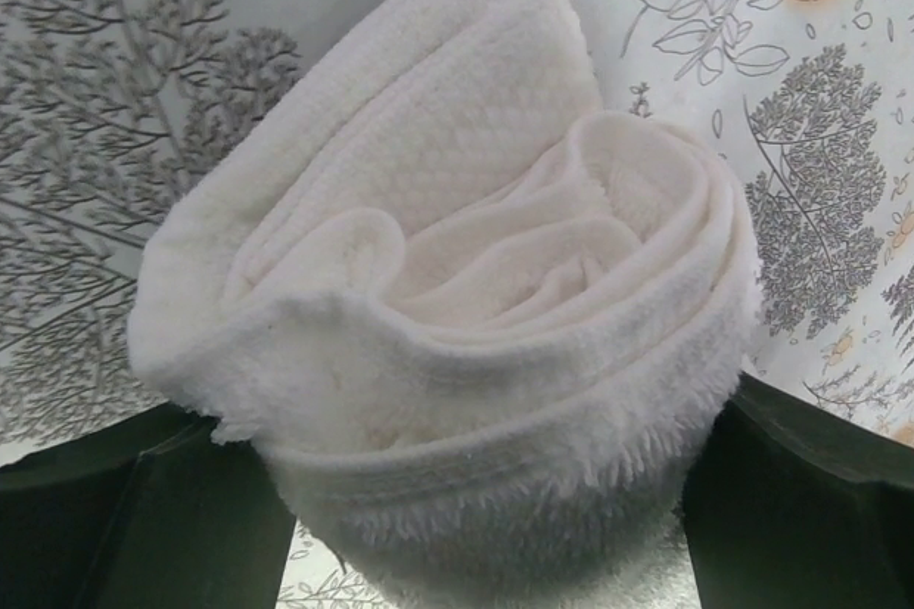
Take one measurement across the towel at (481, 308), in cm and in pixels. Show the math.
Actual size ≈ 9.8 cm
Endpoints: (278, 105), (676, 502)
Apparent size = √((676 - 278)² + (502 - 105)²) = 562 px
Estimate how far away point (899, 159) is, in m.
0.231
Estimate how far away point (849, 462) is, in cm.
7.5
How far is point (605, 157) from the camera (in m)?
0.120
